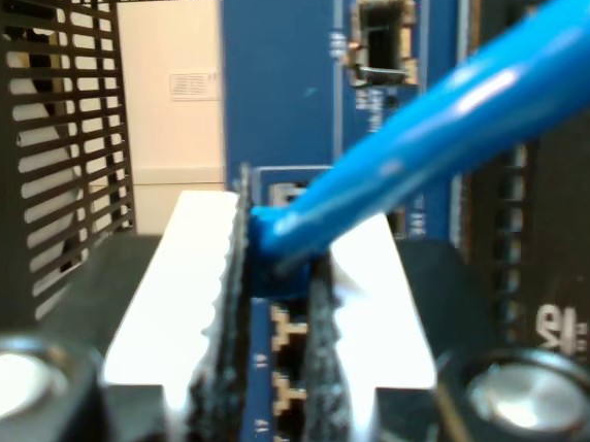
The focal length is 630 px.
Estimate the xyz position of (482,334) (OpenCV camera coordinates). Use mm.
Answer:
(22, 13, 74)

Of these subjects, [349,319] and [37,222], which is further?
[37,222]

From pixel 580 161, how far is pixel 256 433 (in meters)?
0.085

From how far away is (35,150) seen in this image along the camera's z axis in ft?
1.218

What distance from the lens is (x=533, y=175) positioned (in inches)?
4.43

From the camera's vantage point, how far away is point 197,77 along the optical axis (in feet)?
5.989

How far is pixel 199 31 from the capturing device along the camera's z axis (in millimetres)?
1820

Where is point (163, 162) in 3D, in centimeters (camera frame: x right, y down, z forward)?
(-38.9, -17.4, 186.2)

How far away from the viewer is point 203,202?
0.104 metres

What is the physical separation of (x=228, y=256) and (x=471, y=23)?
0.197 ft

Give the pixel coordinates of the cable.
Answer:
[445,123]

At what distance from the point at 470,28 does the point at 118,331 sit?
0.078 m

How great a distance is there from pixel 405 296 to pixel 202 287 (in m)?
0.026

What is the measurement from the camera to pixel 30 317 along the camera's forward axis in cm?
36.4

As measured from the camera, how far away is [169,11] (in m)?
1.828

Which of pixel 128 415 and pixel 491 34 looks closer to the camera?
pixel 128 415

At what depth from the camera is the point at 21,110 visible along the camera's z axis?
354 mm

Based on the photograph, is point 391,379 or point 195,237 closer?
point 391,379
